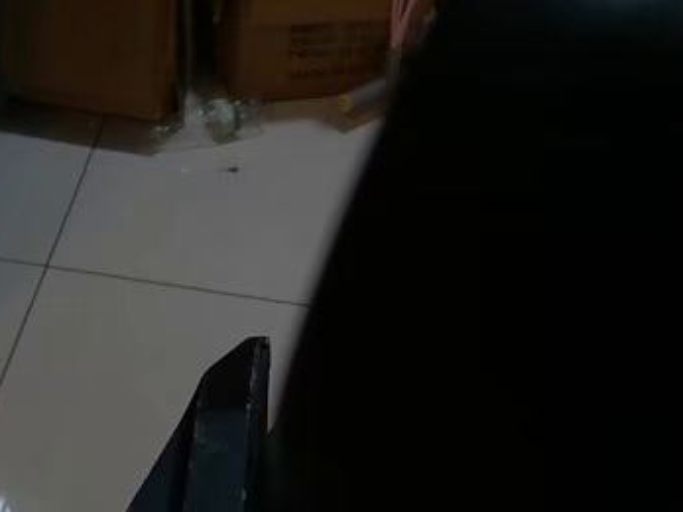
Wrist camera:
Q: Tell me which of the spot at (69, 170) and the spot at (8, 461) is more distant from the lens. Answer in JSON.
A: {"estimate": "spot at (69, 170)"}
Q: Measure the spot at (252, 373) to the spot at (8, 461), straight line. Give it in cm. No need to be exact. Answer in JSON.
A: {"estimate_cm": 84}
Q: Report the depth value at the spot at (14, 284). Give it in cm. No need to be exact. Answer in JSON.
A: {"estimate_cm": 97}
Q: What distance is there between the spot at (69, 170) and the spot at (14, 284), in cm? No need to be exact. Answer in JSON.
A: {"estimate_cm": 22}
Q: Tell me which of the spot at (252, 373) and the spot at (250, 99) sits nearer to the lens. Answer in JSON.
A: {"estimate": "spot at (252, 373)"}
Q: Give me the range from the camera to the spot at (140, 294). Give it in cm. No need to be exact. Answer in JSON.
A: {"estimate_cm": 100}
Q: What's the depth to the spot at (174, 475), in cm? No need to be exact. Answer in JSON.
A: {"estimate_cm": 8}
Q: What is the distance between the spot at (174, 475) and the spot at (140, 294), measured point to point, in cm? No need to be exact. Answer in JSON.
A: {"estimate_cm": 95}
